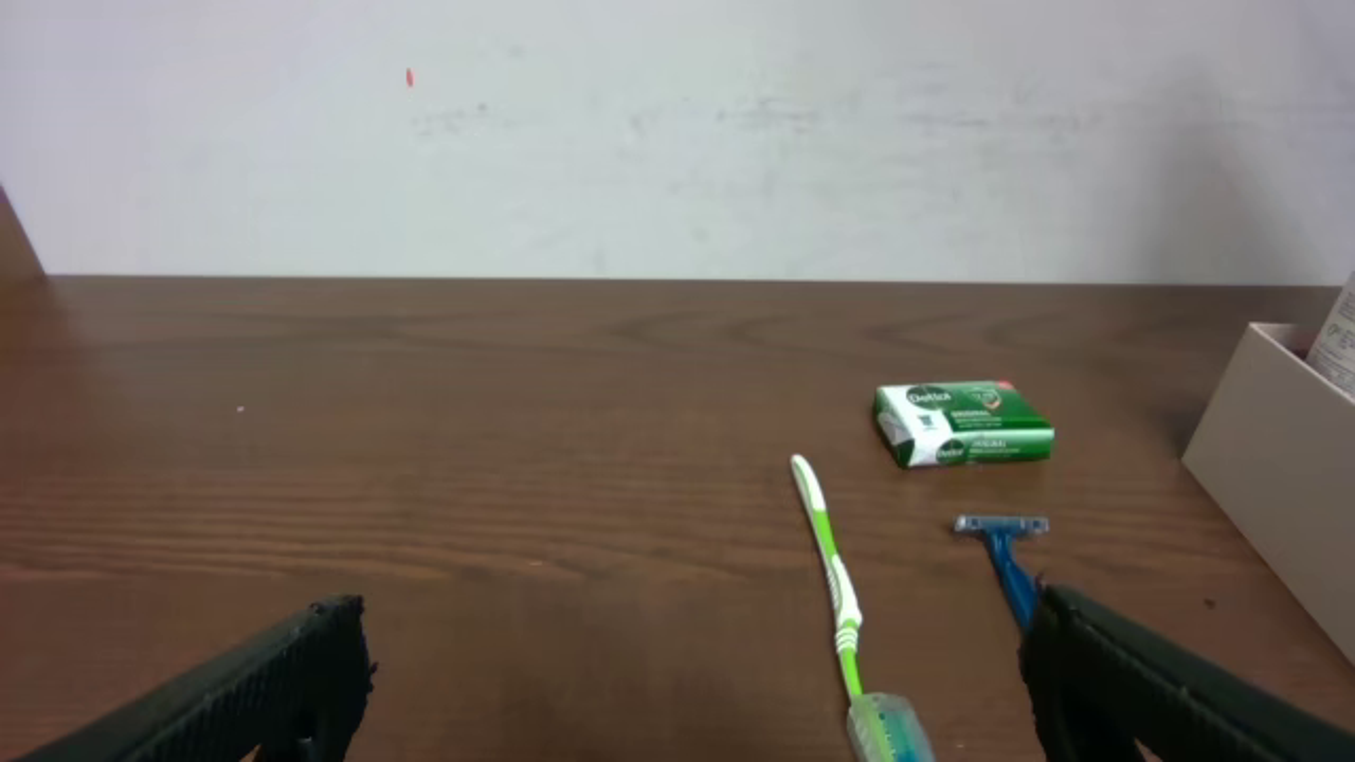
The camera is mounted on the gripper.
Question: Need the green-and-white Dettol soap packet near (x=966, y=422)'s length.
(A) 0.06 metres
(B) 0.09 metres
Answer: (B) 0.09 metres

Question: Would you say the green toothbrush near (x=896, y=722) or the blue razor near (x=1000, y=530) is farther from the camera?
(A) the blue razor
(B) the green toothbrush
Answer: (A) the blue razor

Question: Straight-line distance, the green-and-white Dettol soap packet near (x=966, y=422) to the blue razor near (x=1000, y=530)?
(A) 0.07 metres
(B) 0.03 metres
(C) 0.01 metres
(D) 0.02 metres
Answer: (A) 0.07 metres

